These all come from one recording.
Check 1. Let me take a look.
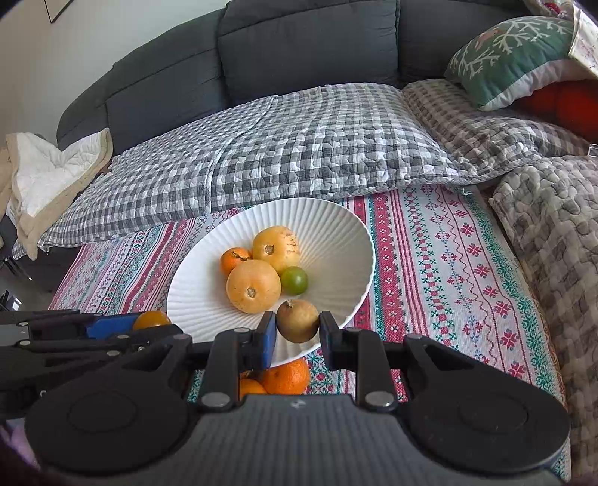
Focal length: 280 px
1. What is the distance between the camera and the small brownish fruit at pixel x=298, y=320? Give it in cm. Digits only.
13.3
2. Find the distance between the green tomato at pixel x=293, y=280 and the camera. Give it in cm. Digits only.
26.2
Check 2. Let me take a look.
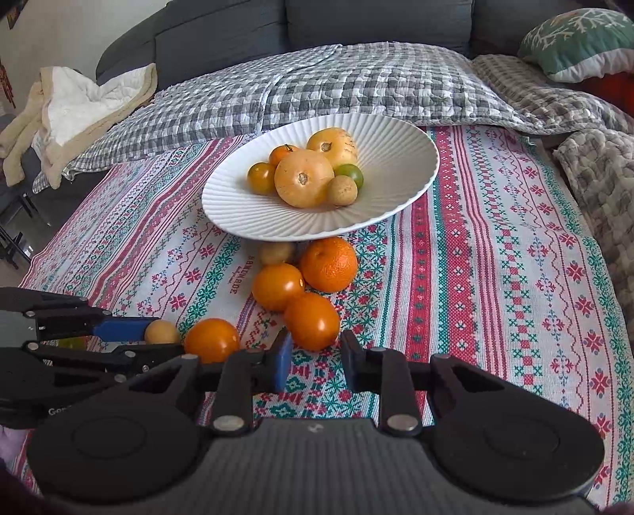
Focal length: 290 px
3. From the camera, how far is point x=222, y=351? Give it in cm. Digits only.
16.6
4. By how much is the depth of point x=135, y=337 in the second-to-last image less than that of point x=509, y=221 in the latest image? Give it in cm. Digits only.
7.2
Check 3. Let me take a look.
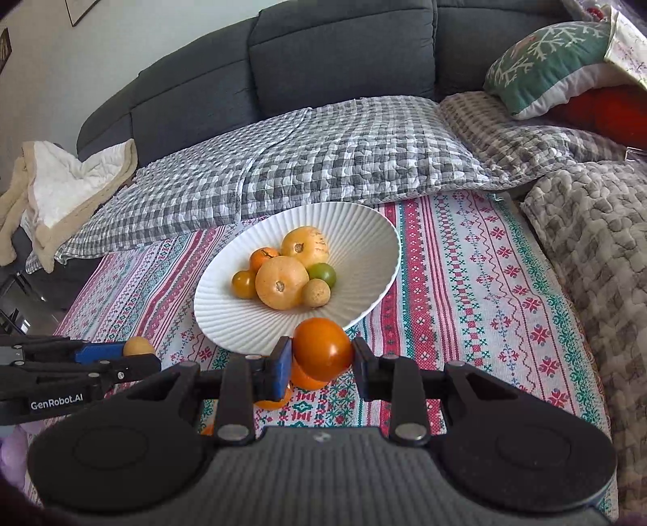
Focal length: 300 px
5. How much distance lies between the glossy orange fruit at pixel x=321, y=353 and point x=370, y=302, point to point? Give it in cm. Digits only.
10.5
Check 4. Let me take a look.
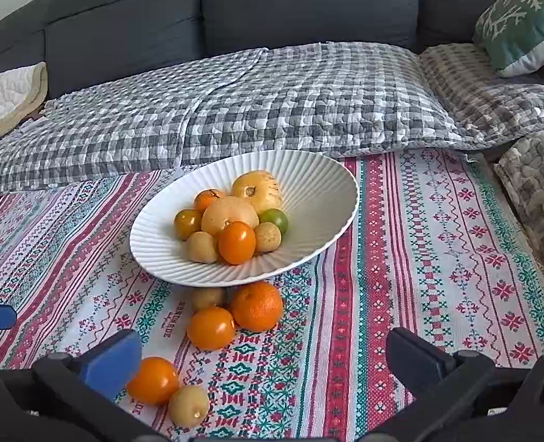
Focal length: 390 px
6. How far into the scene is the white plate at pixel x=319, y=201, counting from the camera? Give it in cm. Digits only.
36.4
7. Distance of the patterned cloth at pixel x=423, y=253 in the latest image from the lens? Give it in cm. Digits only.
30.2
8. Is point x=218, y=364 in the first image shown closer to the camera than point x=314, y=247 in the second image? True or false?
True
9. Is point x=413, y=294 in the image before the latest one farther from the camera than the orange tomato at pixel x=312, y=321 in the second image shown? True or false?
True
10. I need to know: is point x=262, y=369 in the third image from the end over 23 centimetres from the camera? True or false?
False
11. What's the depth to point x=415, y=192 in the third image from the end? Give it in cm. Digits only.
18.8
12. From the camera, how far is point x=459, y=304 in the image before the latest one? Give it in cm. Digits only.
23.4
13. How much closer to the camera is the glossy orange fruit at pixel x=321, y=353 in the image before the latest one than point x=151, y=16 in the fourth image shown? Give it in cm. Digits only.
84.4
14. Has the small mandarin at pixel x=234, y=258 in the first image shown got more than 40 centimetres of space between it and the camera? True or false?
False
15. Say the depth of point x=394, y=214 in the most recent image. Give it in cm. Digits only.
36.2
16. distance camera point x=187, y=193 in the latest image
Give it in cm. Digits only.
41.7
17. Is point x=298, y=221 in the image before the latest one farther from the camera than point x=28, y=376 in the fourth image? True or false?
True
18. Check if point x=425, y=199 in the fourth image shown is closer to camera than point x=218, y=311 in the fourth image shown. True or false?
False
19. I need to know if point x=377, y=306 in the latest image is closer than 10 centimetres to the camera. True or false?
False
